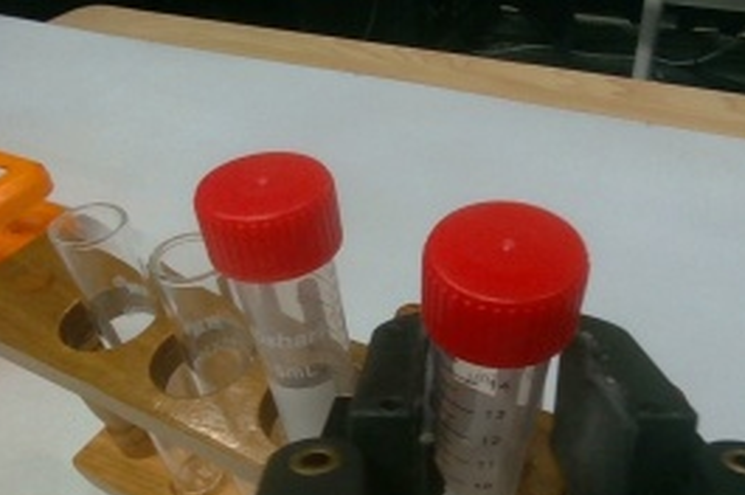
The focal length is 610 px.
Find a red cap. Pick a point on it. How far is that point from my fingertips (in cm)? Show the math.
Where the fingertips would meet: at (482, 369), depth ~ 11.2 cm
Red cap: at (504, 251), depth ~ 7.2 cm
Ahead = object depth - fingertip depth = 7.2 - 11.2 = -4.0 cm
Right of the fingertips ~ -0.1 cm
Down from the fingertips ~ -1.6 cm
Total distance = sqrt(ahead**2 + right**2 + down**2) = sqrt((-4.0)**2 + (-0.1)**2 + (-1.6)**2) = 4.3 cm
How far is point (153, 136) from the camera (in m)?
0.379
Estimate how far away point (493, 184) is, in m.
0.318
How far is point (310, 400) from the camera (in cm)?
10.3
